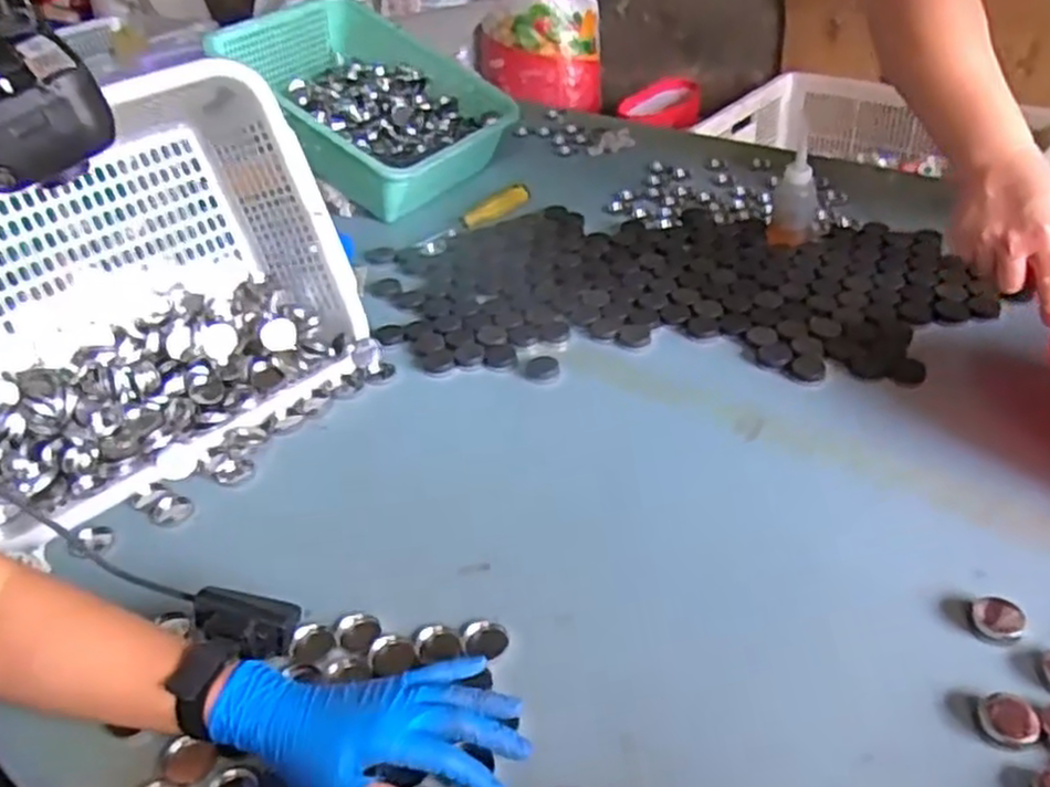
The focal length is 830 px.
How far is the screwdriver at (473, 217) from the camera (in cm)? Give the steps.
Opposite edges: (419, 246), (528, 188)
Physical span across the line of sight ≈ 17.3 cm
Apparent span = √((528 − 419)² + (246 − 188)²) = 123 px
Distance from the camera = focal length × physical span ÷ apparent span = 830 × 17.3 ÷ 123 = 116.7 cm
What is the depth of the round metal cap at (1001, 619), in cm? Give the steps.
Opposite edges: (968, 619), (1026, 619)
Physical span across the line of sight ≈ 4.2 cm
Apparent span = 1026 − 968 = 58 px
Distance from the camera = focal length × physical span ÷ apparent span = 830 × 4.2 ÷ 58 = 60.1 cm
